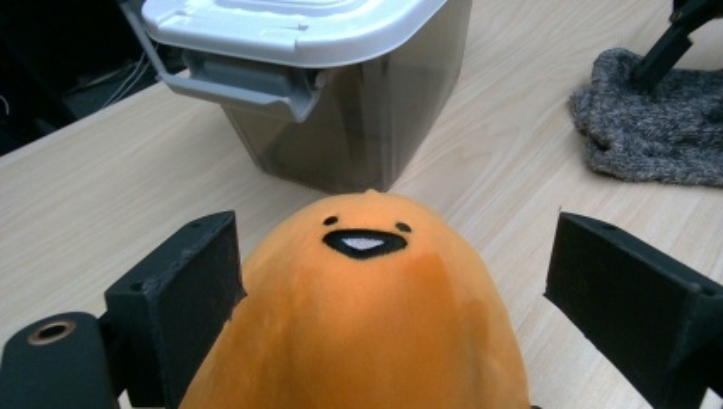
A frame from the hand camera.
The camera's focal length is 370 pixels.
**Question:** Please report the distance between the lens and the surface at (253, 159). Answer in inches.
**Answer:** 11.7 inches

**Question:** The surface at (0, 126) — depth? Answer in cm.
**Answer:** 130.9 centimetres

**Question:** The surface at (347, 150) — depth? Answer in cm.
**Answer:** 23.7 centimetres

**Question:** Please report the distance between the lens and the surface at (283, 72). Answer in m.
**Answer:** 0.177 metres

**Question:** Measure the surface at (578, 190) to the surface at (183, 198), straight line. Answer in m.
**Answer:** 0.301 metres

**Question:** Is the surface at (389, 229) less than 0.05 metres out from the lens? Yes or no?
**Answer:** no

